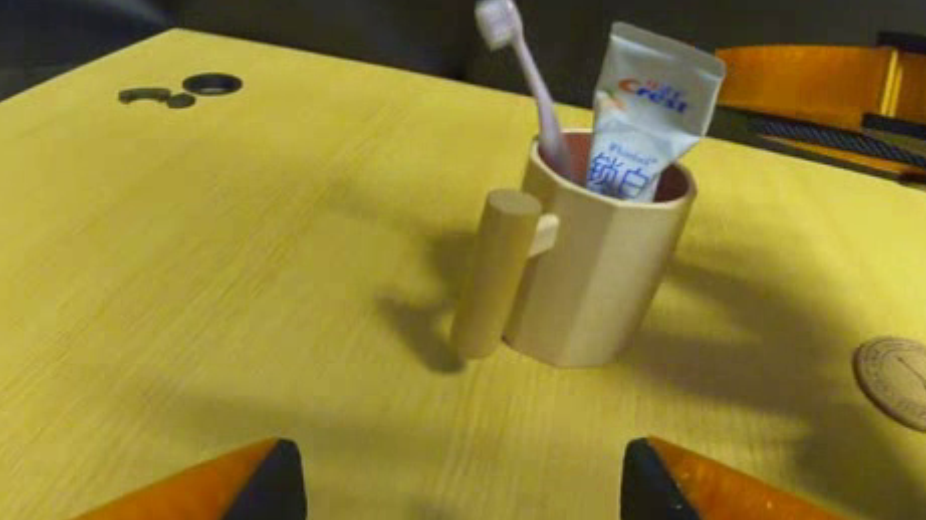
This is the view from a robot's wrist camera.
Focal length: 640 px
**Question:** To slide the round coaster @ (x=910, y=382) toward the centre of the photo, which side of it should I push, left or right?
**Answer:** right

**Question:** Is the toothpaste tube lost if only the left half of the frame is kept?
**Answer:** yes

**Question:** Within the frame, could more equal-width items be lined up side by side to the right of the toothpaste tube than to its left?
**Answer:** no

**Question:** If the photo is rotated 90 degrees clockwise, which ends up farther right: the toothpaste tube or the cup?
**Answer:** the toothpaste tube

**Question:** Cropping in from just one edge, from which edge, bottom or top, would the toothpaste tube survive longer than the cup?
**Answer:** bottom

